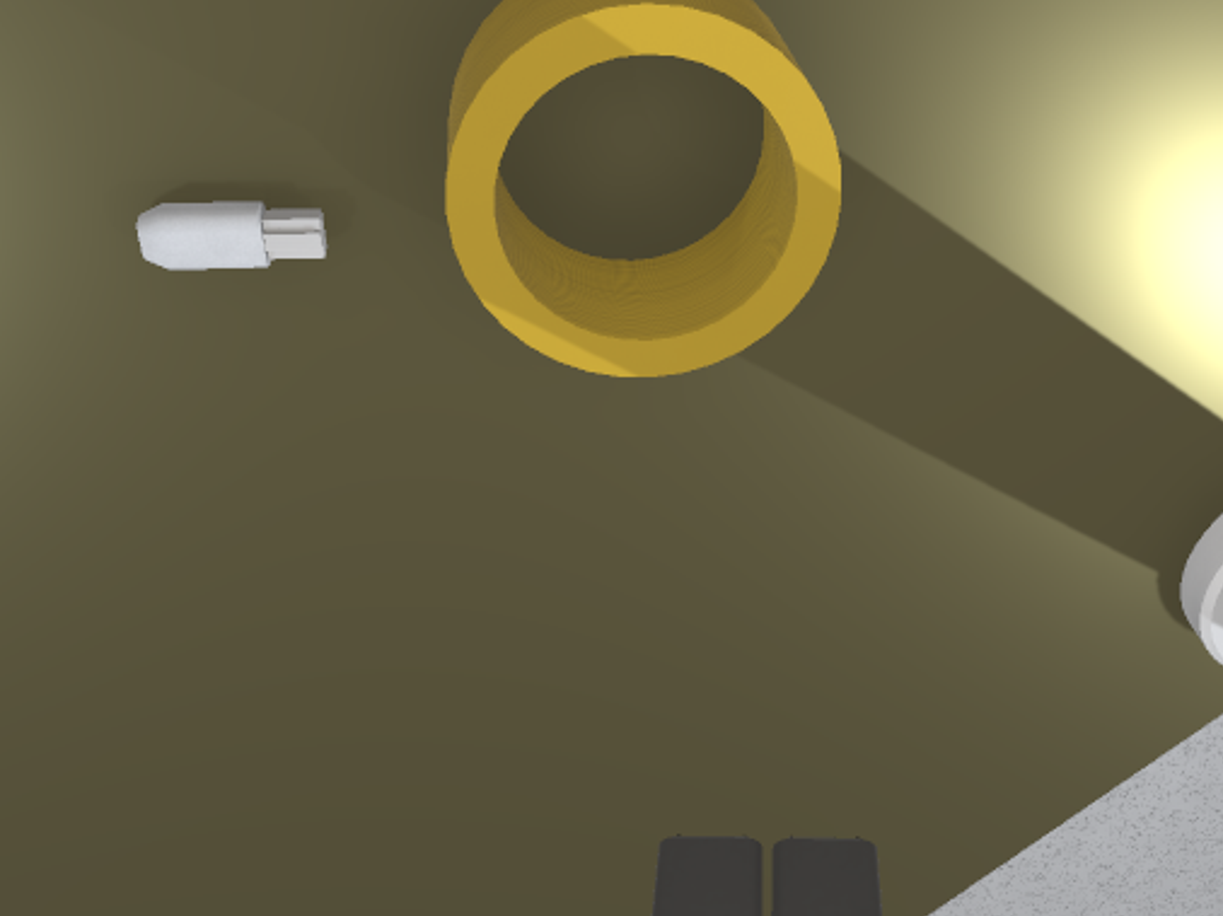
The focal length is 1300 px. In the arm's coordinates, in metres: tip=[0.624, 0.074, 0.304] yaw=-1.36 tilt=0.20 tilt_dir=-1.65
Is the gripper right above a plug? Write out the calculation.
Plug: at (228, 235)
Where the gripper would land: (583, 42)
Offset right in the image ≈ -0.096 m
Offset up in the image ≈ -0.057 m
Image right, in the arm's axes = (cos(yaw), sin(yaw)) = (cos(-1.36), sin(-1.36)) = (0.209, -0.978)
Image up, in the arm's axes = (-sin(yaw), cos(yaw)) = (0.978, 0.209)
Move = offset right * image right + offset up * image up = -0.096 * (0.209, -0.978) + (-0.057) * (0.978, 0.209) = (-0.076, 0.082) m
Target = tip + move = (0.624, 0.074) + (-0.076, 0.082) = (0.548, 0.156) m
Distance to move = sqrt((-0.076)^2 + 0.082^2) = 0.112 m
Lined up (within 0.02 m)? 0.112 >= 0.02, so no
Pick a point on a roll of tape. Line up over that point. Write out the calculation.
Roll of tape: at (692, 281)
Where the gripper would land: (583, 42)
Offset right in the image ≈ 0.028 m
Offset up in the image ≈ -0.076 m
Image right, in the arm's axes = (cos(yaw), sin(yaw)) = (cos(-1.36), sin(-1.36)) = (0.209, -0.978)
Image up, in the arm's axes = (-sin(yaw), cos(yaw)) = (0.978, 0.209)
Move = offset right * image right + offset up * image up = 0.028 * (0.209, -0.978) + (-0.076) * (0.978, 0.209) = (-0.068, -0.043) m
Target = tip + move = (0.624, 0.074) + (-0.068, -0.043) = (0.556, 0.031) m
Distance to move = sqrt((-0.068)^2 + (-0.043)^2) = 0.080 m
Lined up to begin with (within 0.02 m)? 0.080 >= 0.02, so no
